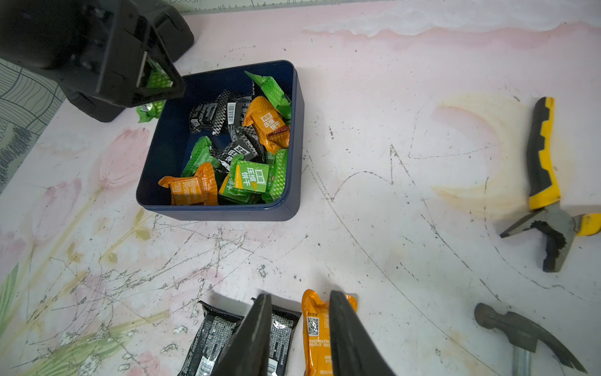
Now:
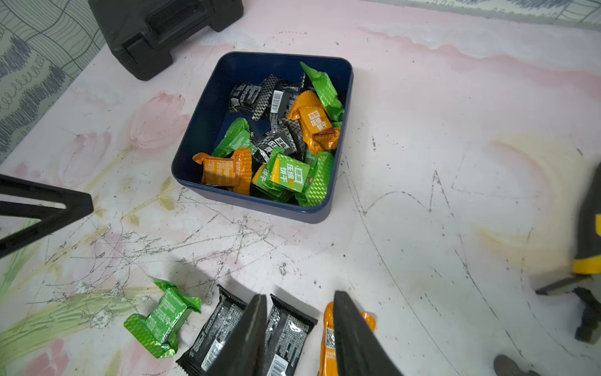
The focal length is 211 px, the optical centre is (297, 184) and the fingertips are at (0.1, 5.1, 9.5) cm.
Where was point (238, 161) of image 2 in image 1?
[203, 177]
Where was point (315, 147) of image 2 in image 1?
[272, 147]
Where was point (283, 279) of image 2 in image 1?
[264, 281]
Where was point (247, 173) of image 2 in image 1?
[213, 186]
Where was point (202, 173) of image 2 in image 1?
[171, 196]
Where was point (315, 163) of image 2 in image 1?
[274, 161]
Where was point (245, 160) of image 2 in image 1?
[209, 174]
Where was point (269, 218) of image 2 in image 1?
[243, 225]
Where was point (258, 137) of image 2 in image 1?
[218, 150]
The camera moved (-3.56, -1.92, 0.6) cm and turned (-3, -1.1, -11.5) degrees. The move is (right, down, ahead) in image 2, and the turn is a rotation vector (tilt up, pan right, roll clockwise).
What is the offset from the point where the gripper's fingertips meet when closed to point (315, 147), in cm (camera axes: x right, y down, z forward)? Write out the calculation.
Same point in image 1: (272, 147)
Lens distortion: small
Corrected for the turn = (272, 147) rotated by (3, 1.1, 11.5) degrees = (285, 132)
Disparity in x = 285 - 315 = -30 px
Pixels from centre = 285 - 297 = -12 px
Depth = (focal length * move right - pixels from centre * move ahead) / disparity = (211 * (-3.56) - (-12) * 0.6) / (-30) = (-751.16 - (-7.2)) / (-30) = -743.96 / (-30) = 24.8 cm
Right of the camera ~ 2.1 cm
Down from the camera ~ -4.0 cm
Offset = (right, down, depth) - fingertips = (2.1, -4.0, 24.8) - (0.1, 5.1, 9.5) = (2.0, -9.1, 15.3) cm
Between the fingers? no
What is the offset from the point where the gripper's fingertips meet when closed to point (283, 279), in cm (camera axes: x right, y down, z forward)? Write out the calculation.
Same point in image 1: (264, 281)
Lens distortion: small
Corrected for the turn = (264, 281) rotated by (3, 1.1, 11.5) degrees = (252, 260)
Disparity in x = 252 - 283 = -31 px
Pixels from centre = 252 - 297 = -45 px
Depth = (focal length * move right - pixels from centre * move ahead) / disparity = (211 * (-3.56) - (-45) * 0.6) / (-31) = (-751.16 - (-27)) / (-31) = -724.16 / (-31) = 23.4 cm
Right of the camera ~ -1.5 cm
Down from the camera ~ 9.9 cm
Offset = (right, down, depth) - fingertips = (-1.5, 9.9, 23.4) - (0.1, 5.1, 9.5) = (-1.6, 4.8, 13.9) cm
Between the fingers? no
